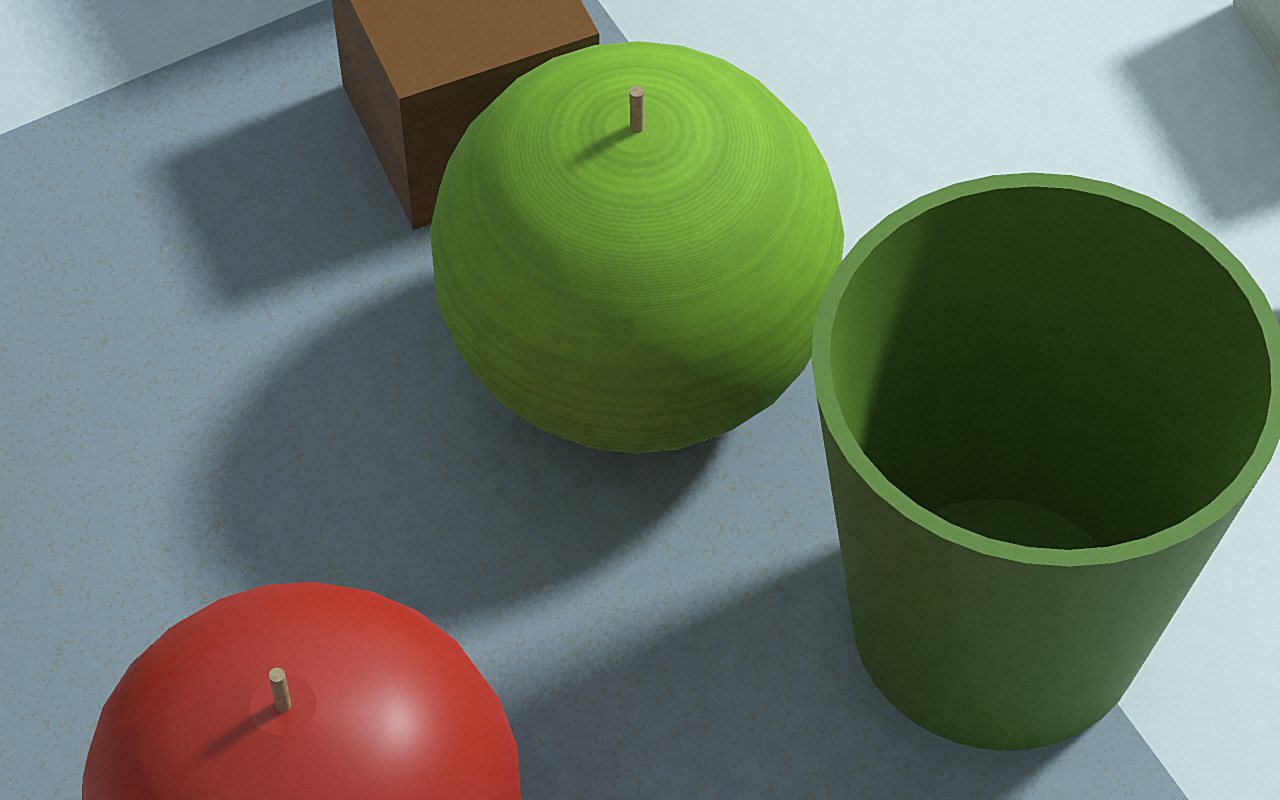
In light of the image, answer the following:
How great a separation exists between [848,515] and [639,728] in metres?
0.073

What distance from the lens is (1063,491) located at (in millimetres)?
563

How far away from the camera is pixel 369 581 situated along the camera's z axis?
56.4cm

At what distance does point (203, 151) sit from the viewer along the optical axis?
24.49 inches

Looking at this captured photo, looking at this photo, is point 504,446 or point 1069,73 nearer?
point 504,446

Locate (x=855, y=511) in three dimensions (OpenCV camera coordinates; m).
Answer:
(0.036, 0.018, 0.491)

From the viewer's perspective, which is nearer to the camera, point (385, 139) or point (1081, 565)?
point (1081, 565)

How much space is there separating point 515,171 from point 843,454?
0.307ft

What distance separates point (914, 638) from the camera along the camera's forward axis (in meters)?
0.512

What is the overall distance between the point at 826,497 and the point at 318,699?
137 mm

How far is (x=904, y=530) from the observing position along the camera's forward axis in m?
0.476

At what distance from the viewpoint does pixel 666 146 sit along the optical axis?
0.531m

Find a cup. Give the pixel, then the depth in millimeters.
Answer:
(1034, 434), 554 millimeters

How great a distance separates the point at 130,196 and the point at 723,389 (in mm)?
148

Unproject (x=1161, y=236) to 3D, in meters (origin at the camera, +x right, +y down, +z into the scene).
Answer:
(0.089, -0.028, 0.506)

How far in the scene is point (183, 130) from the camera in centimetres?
62.5

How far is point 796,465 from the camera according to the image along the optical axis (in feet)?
1.898
